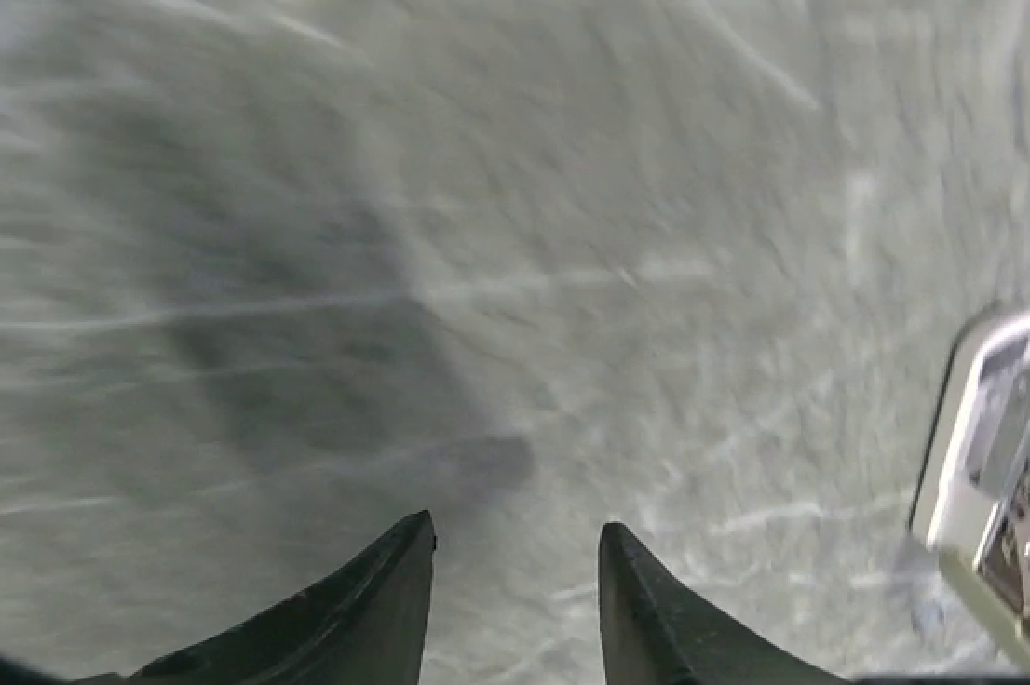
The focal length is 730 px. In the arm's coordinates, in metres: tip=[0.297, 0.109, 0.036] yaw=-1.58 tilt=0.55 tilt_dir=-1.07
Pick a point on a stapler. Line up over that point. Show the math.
Stapler: pixel (1008, 395)
Spot straight below the gripper: (466, 463)
Error right in the picture: about 0.182 m
Error up in the picture: about -0.022 m, ignoring height (the point only appears above the landing spot because of the viewpoint)
Picture right, in the arm's axes = (cos(yaw), sin(yaw)) = (cos(-1.58), sin(-1.58)) = (-0.009, -1.000)
Picture up, in the arm's axes = (-sin(yaw), cos(yaw)) = (1.000, -0.009)
Move = error right * picture right + error up * picture up = 0.182 * (-0.009, -1.000) + (-0.022) * (1.000, -0.009) = (-0.024, -0.182) m
Target = tip + move = (0.297, 0.109) + (-0.024, -0.182) = (0.273, -0.073) m
Distance to move = sqrt((-0.024)^2 + (-0.182)^2) = 0.184 m
Lined up before the move (within 0.02 m)? 0.184 >= 0.02, so no
